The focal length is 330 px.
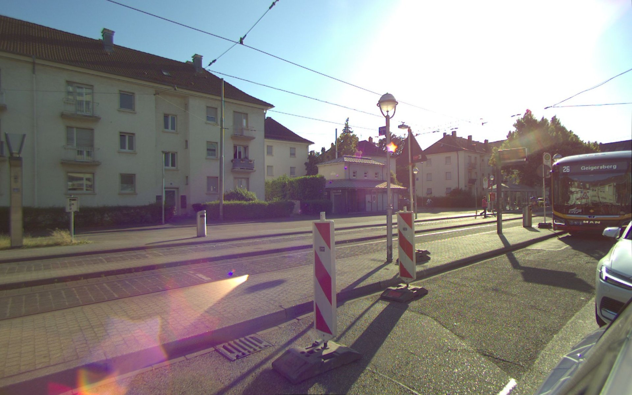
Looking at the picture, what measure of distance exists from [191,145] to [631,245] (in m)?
27.0

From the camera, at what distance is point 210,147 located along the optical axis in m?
28.0

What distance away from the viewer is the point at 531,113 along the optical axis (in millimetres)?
51178

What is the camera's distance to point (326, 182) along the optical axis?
32.2m

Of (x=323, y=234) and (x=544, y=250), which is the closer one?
(x=544, y=250)

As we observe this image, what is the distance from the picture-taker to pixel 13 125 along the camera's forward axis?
1962 centimetres

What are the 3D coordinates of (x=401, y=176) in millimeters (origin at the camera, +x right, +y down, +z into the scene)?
(21899, -4045, 79920)

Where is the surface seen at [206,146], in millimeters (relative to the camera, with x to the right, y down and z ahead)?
(-8911, -3839, 27711)

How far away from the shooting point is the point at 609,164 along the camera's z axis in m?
11.9

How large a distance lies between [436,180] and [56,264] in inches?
2529

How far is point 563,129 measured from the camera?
56.0 metres

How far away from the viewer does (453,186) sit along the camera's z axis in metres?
61.9

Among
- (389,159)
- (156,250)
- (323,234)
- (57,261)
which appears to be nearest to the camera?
(389,159)

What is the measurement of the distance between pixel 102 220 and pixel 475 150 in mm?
62211

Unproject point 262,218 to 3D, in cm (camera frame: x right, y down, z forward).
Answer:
(-386, 185, 2539)

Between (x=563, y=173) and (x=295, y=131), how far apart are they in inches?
1665

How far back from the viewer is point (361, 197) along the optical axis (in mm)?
35179

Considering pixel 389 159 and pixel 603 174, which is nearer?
pixel 389 159

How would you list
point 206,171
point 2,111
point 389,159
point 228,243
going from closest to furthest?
point 389,159 < point 228,243 < point 2,111 < point 206,171

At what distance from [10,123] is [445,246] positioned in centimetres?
2473

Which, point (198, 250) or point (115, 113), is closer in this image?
point (198, 250)

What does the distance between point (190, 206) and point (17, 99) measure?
12.3 meters

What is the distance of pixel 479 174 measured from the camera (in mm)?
63834
